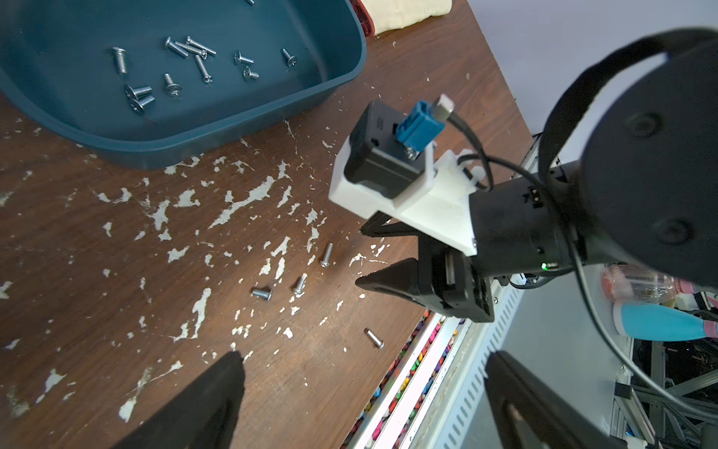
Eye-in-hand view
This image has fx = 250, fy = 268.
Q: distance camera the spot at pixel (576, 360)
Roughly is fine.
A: 49 cm
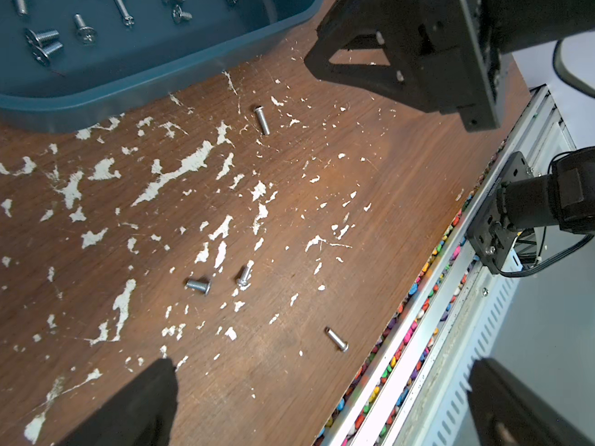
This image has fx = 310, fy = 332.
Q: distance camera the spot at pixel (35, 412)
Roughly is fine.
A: 18 cm
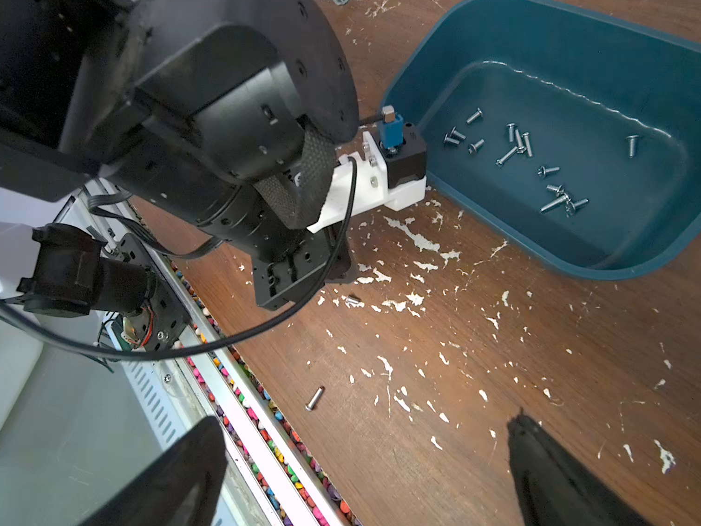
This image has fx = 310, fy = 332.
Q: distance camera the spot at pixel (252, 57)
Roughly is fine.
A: 10 cm
